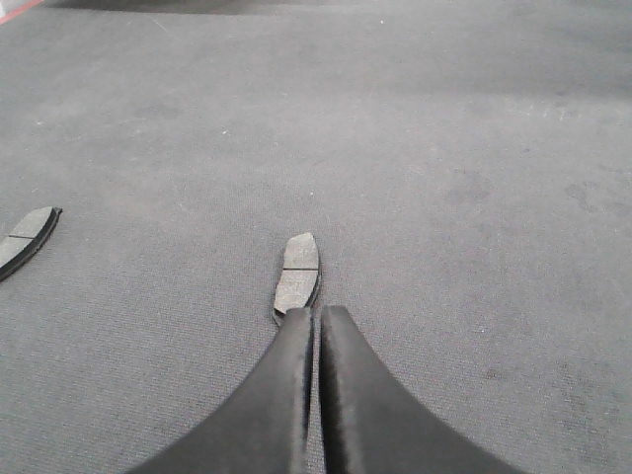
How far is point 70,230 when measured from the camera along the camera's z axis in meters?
0.518

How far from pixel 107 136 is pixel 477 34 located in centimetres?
60.5

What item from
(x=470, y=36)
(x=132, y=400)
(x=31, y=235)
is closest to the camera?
(x=132, y=400)

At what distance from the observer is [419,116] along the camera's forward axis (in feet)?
2.095

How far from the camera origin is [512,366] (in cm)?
36.6

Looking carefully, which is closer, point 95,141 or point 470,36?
point 95,141

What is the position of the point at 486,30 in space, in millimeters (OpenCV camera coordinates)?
(288, -322, 827)

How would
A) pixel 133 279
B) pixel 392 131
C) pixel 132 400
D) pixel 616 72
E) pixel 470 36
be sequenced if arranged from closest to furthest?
1. pixel 132 400
2. pixel 133 279
3. pixel 392 131
4. pixel 616 72
5. pixel 470 36

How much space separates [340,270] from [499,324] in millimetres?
141

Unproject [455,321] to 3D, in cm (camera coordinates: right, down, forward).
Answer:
(11.4, 8.2, 39.9)

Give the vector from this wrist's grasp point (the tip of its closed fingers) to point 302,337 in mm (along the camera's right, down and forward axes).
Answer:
(-3, -6, -19)

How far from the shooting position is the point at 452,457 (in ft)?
0.199

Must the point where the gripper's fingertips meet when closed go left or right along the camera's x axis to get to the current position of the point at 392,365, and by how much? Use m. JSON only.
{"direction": "right", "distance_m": 0.059}

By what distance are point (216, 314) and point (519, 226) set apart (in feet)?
0.974

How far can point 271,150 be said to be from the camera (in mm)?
604

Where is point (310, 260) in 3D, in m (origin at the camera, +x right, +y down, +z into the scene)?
(-0.004, 0.036, 0.444)

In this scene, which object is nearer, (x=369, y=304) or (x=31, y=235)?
(x=369, y=304)

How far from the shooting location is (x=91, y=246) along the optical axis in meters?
0.498

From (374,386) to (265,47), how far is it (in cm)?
82.9

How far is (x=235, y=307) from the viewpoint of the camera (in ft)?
1.398

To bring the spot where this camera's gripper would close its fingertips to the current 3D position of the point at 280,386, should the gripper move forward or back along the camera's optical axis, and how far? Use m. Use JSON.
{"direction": "back", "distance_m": 0.040}

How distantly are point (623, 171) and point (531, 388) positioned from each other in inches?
11.76

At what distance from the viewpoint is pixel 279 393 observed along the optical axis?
7.8 cm

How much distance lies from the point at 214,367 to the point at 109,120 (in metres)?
0.447

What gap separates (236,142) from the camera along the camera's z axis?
62.3 centimetres

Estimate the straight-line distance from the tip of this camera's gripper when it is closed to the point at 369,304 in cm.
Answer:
30.4

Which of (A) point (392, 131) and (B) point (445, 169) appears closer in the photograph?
(B) point (445, 169)
